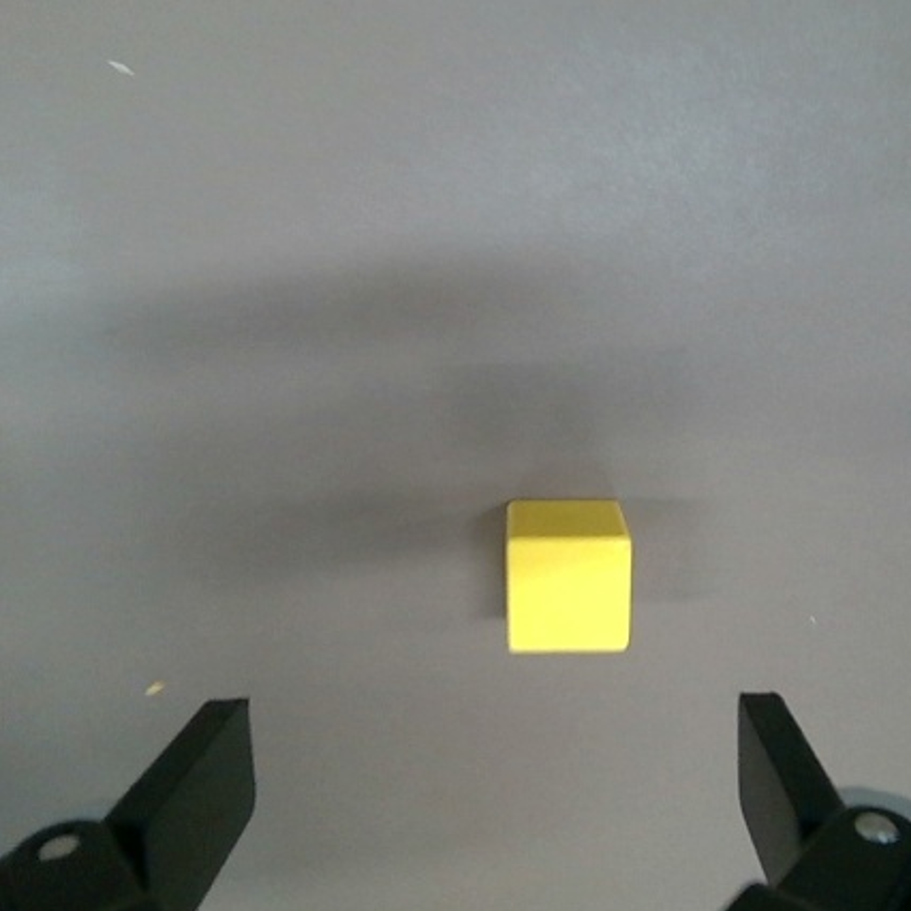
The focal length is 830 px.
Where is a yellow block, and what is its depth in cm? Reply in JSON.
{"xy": [567, 544], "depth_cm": 32.5}
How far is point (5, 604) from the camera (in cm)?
37.4
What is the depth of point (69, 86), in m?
0.33
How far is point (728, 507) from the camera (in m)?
0.37
